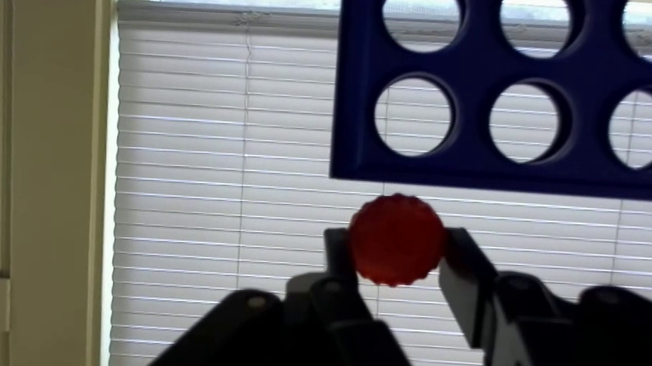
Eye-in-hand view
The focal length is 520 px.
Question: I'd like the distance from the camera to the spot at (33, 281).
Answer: Around 73.4cm.

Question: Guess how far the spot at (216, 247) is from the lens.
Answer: Around 75.1cm.

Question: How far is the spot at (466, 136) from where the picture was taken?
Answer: Around 16.6cm.

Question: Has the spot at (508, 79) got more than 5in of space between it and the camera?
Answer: Yes.

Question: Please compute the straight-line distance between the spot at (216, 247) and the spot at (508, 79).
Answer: Around 63.8cm.

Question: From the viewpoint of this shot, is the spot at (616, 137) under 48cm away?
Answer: No.

